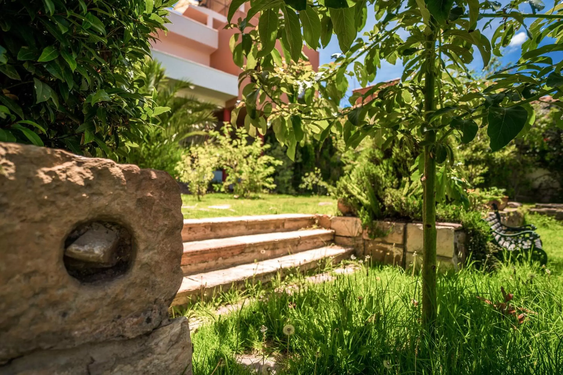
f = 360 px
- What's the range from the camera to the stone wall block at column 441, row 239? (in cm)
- 320.7 cm.
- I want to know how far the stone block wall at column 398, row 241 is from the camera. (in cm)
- 351.3 cm.
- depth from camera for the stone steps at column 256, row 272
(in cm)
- 286.1 cm.
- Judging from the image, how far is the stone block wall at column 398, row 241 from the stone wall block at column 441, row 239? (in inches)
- 16.5 in.
